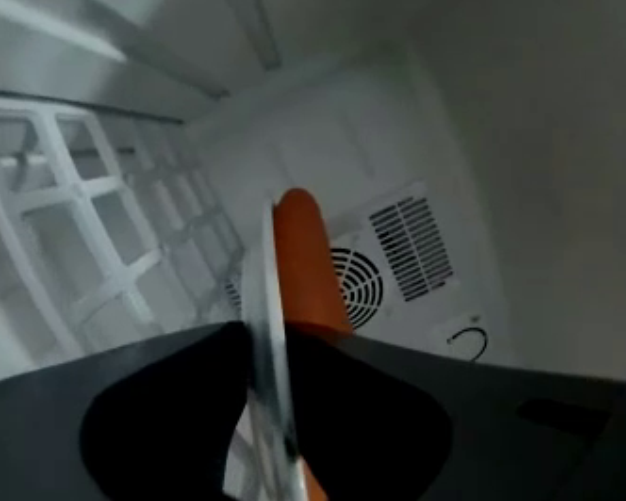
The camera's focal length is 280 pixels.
The estimated depth of the spot at pixel (459, 315) from the camera is 26.5 centimeters.
The estimated depth of the spot at pixel (238, 31) from the camera is 9.6 centimeters.
The estimated depth of the spot at pixel (263, 48) from the camera is 12.4 centimeters.
The estimated depth of the fan vent at (361, 283) from the camera is 23.9 centimeters.
The estimated depth of the spot at pixel (280, 123) from the camera is 20.0 centimeters.
The estimated depth of the spot at pixel (59, 61) from the camera is 5.2 centimeters.
